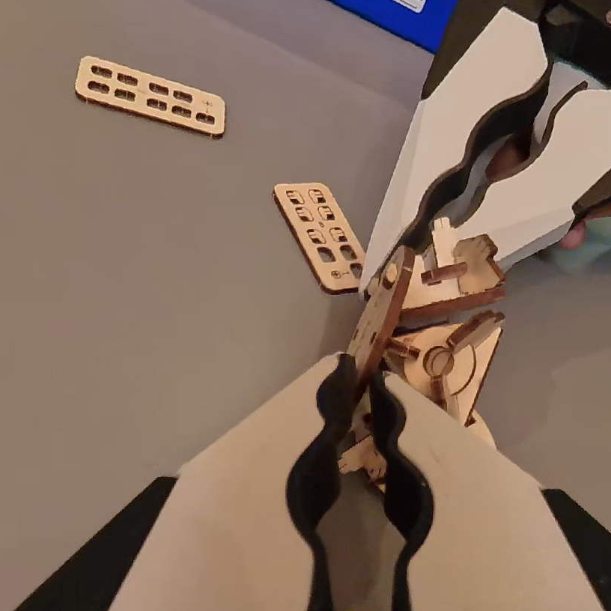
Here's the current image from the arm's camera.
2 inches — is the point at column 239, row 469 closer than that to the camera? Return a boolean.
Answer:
false
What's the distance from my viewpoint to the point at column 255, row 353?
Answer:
8.0 inches
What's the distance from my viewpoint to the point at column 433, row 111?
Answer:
7.9 inches
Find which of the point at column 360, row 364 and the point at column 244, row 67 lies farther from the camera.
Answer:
the point at column 244, row 67
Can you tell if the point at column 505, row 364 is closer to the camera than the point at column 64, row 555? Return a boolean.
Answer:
false
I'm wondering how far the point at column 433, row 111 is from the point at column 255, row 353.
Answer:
3.7 inches
